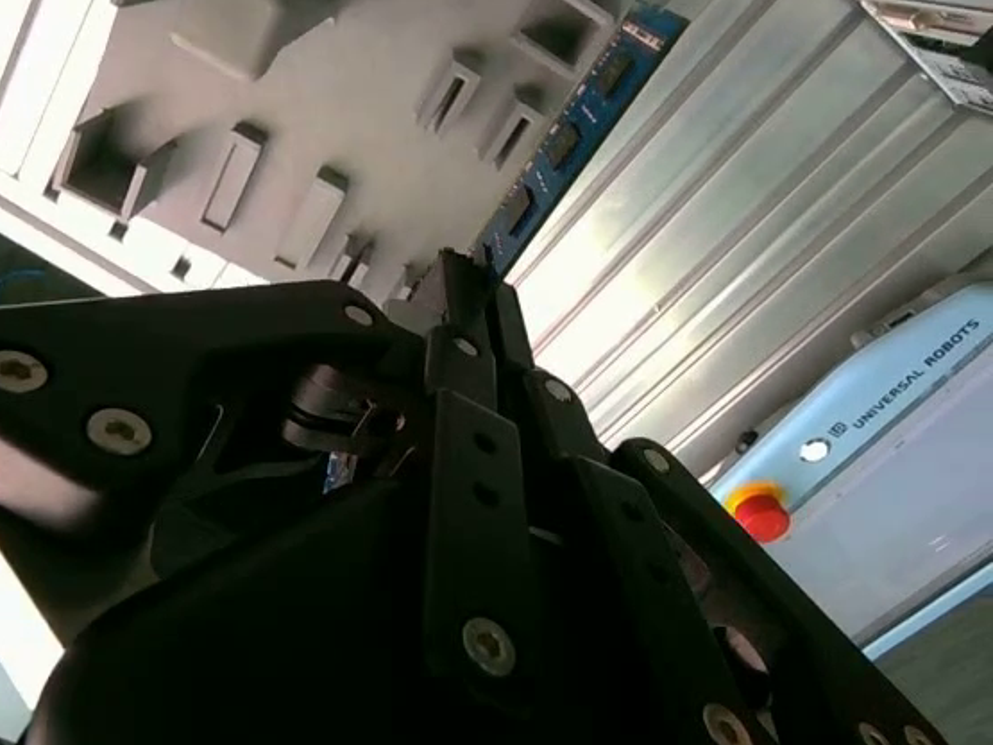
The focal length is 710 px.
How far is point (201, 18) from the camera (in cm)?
20.7
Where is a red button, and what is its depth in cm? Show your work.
Position in the image: (761, 514)
Edges: (746, 500), (783, 536)
Apparent span = √((783 - 746)² + (536 - 500)²) = 52 px
Real span ≈ 3.0 cm
Distance = focal length × real span / apparent span = 710 × 3.0 / 52 = 41.0 cm
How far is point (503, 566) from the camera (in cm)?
7.8
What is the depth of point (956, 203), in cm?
37.3
